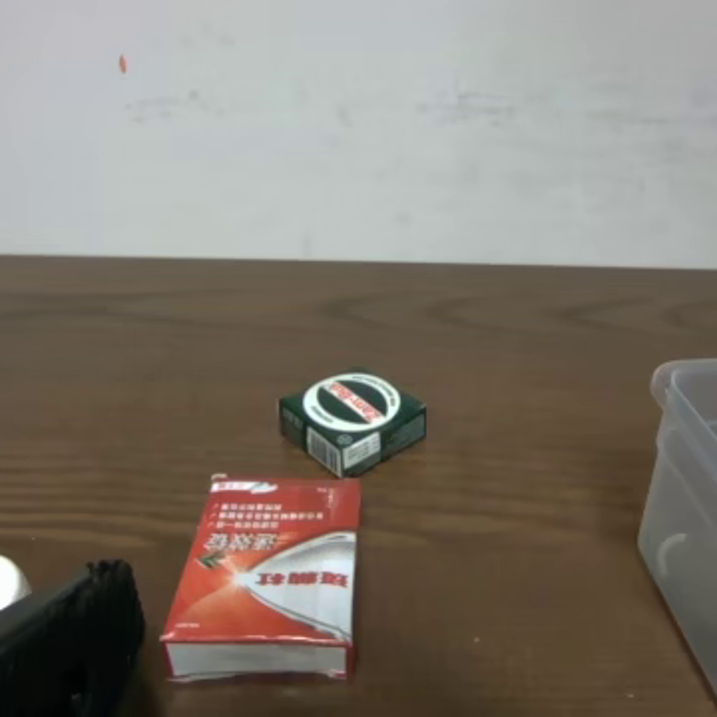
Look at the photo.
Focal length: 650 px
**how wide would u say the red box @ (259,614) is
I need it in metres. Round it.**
about 0.07 metres

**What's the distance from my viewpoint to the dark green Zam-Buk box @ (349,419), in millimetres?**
about 363 millimetres

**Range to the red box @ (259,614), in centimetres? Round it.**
about 25 centimetres

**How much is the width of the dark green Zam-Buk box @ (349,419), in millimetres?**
about 69 millimetres

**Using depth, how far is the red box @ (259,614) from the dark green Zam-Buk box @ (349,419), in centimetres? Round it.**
about 13 centimetres

